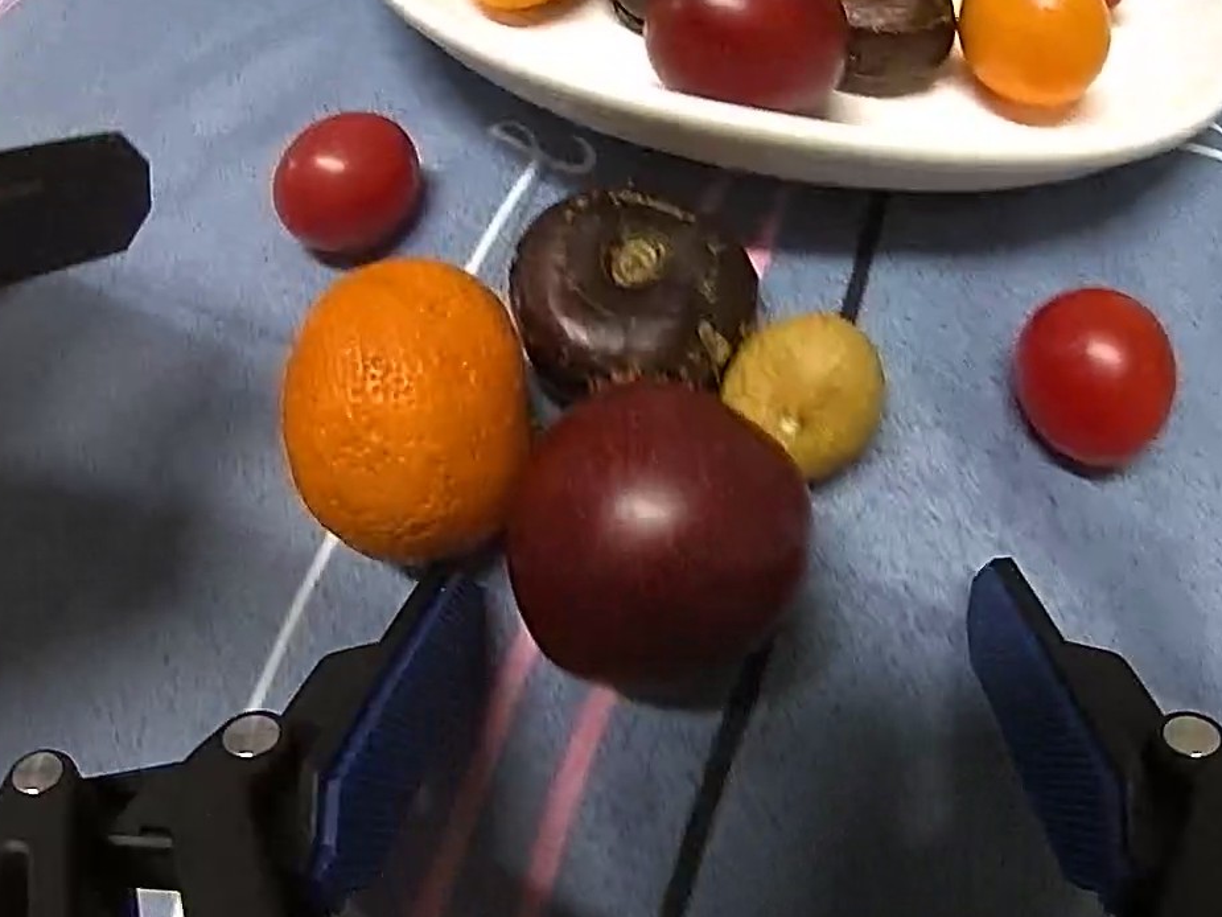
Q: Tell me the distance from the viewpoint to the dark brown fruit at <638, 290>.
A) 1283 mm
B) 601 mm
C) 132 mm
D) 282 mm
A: C)
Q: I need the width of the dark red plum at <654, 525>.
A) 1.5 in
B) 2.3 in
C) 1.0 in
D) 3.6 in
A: A)
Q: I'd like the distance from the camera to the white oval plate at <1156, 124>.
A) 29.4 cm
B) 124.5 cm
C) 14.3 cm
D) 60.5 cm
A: C)
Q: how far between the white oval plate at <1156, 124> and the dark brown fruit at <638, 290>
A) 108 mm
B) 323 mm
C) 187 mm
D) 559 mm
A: A)
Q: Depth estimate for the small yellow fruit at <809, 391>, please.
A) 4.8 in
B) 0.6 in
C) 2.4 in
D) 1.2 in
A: A)
